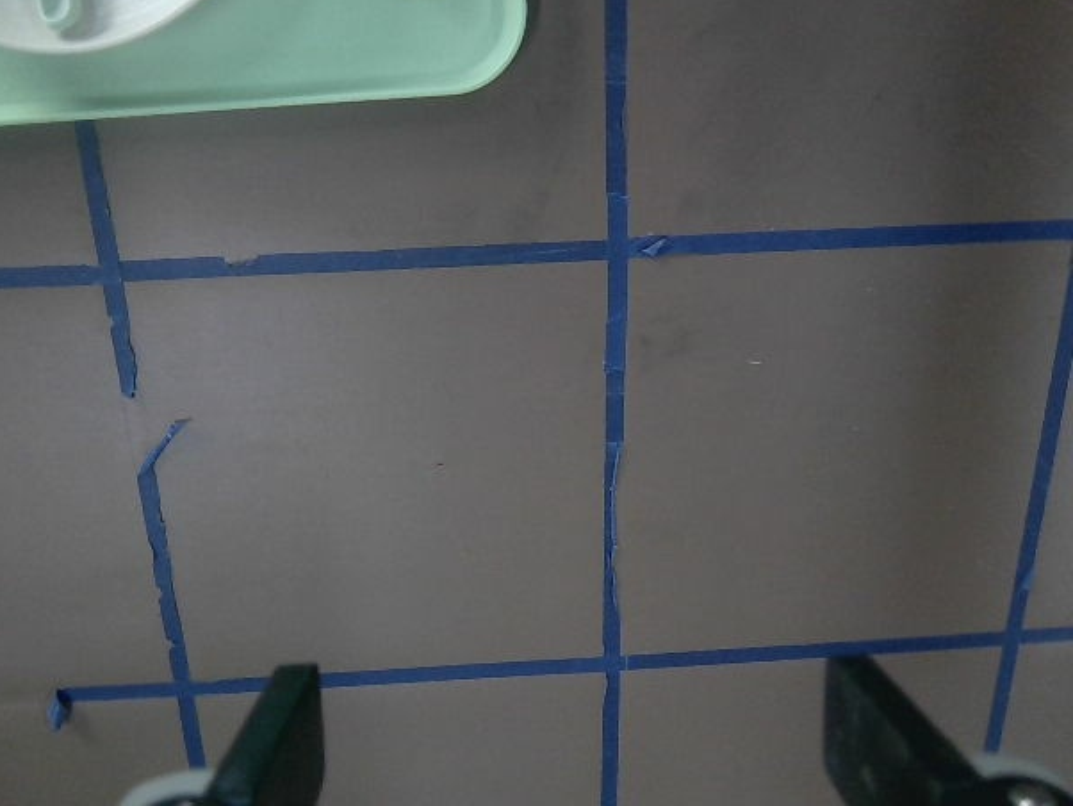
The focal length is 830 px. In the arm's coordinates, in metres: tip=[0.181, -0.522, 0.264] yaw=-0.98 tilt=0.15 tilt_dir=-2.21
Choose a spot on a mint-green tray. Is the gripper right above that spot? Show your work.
Mint-green tray: pixel (302, 25)
Where the gripper would land: (506, 368)
Gap right in the image: about -0.087 m
Gap up in the image: about 0.162 m
Image right, in the arm's axes = (cos(yaw), sin(yaw)) = (cos(-0.98), sin(-0.98)) = (0.557, -0.830)
Image up, in the arm's axes = (-sin(yaw), cos(yaw)) = (0.830, 0.557)
Move = gap right * image right + gap up * image up = -0.087 * (0.557, -0.830) + 0.162 * (0.830, 0.557) = (0.086, 0.162) m
Target = tip + move = (0.181, -0.522) + (0.086, 0.162) = (0.267, -0.360) m
Length of the move = sqrt(0.086^2 + 0.162^2) = 0.183 m
Lined up (within 0.02 m)? 0.183 >= 0.02, so no
